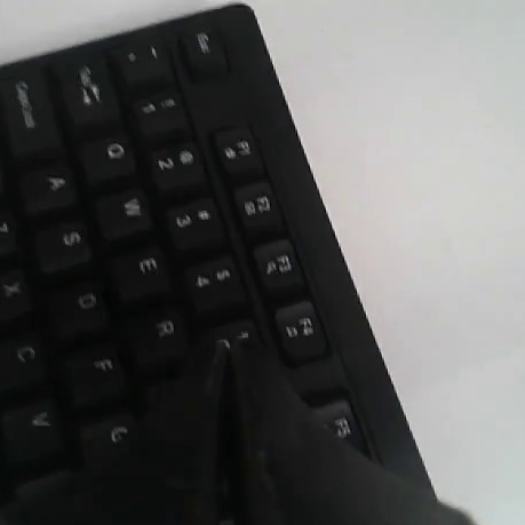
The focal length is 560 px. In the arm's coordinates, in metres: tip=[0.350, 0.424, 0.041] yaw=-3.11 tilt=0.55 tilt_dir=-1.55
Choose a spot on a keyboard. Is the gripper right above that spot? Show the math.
Keyboard: pixel (89, 211)
Going straight down, the gripper lands at: (222, 399)
Error right in the image ≈ -0.040 m
Error up in the image ≈ 0.053 m
Image right, in the arm's axes = (cos(yaw), sin(yaw)) = (cos(-3.11), sin(-3.11)) = (-1.000, -0.032)
Image up, in the arm's axes = (-sin(yaw), cos(yaw)) = (0.032, -1.000)
Move = error right × image right + error up × image up = -0.040 × (-1.000, -0.032) + 0.053 × (0.032, -1.000) = (0.042, -0.052) m
Target = tip + move = (0.350, 0.424) + (0.042, -0.052) = (0.392, 0.372) m
Distance to move = √(0.042² + (-0.052)²) = 0.067 m
Lined up (within 0.02 m)? 0.067 ≥ 0.02, so no
